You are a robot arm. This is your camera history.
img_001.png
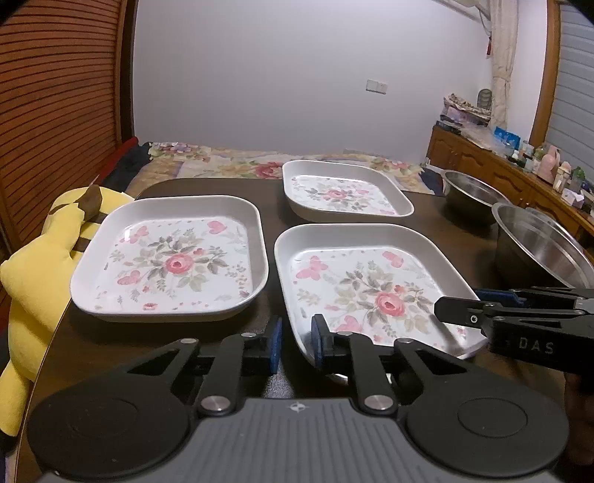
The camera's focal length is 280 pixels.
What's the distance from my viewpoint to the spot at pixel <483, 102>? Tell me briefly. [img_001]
Its depth is about 67.7 inches.
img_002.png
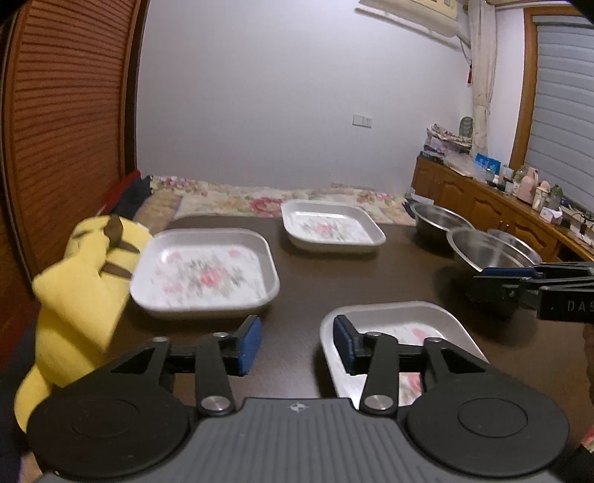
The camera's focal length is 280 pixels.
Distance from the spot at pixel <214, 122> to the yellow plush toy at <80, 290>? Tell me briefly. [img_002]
Approximately 76.1 inches.
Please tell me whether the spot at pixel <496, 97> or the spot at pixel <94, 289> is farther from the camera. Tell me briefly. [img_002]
The spot at pixel <496, 97> lies farther out.
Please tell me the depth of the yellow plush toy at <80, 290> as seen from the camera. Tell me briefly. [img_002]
The yellow plush toy at <80, 290> sits about 12.7 inches away.
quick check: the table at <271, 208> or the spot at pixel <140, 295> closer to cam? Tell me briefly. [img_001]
The spot at pixel <140, 295> is in front.
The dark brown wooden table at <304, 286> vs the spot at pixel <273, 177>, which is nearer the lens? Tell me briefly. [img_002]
Pretty sure it's the dark brown wooden table at <304, 286>.
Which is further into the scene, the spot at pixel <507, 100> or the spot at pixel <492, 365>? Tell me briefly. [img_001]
The more distant is the spot at pixel <507, 100>.
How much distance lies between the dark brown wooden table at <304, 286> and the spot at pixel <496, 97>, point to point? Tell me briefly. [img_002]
They're about 97.1 inches apart.
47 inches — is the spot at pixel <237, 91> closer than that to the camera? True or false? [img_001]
false
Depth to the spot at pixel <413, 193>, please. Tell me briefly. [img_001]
Approximately 15.8 inches.
